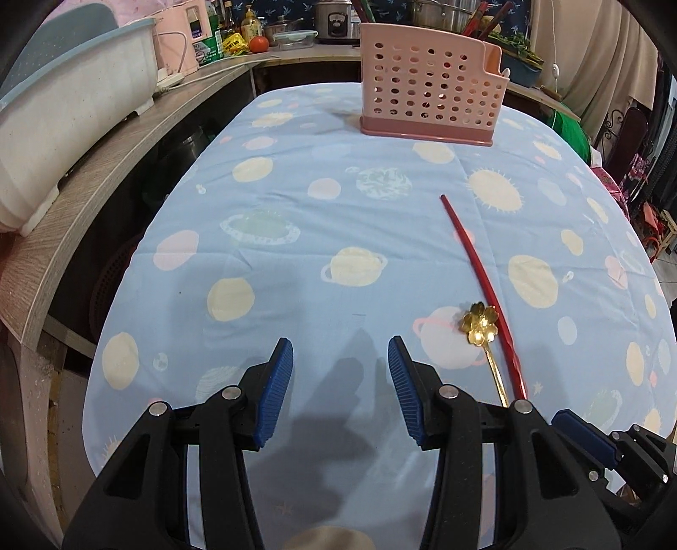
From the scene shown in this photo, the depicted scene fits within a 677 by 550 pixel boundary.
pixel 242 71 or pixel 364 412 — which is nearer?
pixel 364 412

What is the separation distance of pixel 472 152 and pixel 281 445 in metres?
0.347

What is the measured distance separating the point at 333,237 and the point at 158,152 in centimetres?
54.8

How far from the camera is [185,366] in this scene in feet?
0.462

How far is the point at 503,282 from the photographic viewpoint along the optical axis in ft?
0.551

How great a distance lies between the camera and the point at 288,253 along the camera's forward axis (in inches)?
7.41

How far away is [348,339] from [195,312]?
10.8cm

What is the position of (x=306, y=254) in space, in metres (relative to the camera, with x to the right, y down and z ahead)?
(-0.024, -0.014, 0.187)

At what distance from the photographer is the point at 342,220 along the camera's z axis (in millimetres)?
205

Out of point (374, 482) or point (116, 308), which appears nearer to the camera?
point (374, 482)

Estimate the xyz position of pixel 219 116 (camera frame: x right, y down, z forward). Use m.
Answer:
(-0.318, -0.420, 0.544)

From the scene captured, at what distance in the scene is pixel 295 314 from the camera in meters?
0.161

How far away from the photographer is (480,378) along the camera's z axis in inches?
5.21

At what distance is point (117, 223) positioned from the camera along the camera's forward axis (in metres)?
0.467

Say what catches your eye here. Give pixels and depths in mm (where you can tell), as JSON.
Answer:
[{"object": "spoon", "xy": [478, 324], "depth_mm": 144}, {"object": "pink perforated utensil basket", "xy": [427, 97], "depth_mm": 239}, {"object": "wooden counter", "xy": [85, 182]}, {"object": "white tub", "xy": [64, 106]}]

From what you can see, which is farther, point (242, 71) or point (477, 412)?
point (242, 71)

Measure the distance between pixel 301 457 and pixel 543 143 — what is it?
55.0 centimetres

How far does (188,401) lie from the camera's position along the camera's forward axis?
0.421 ft
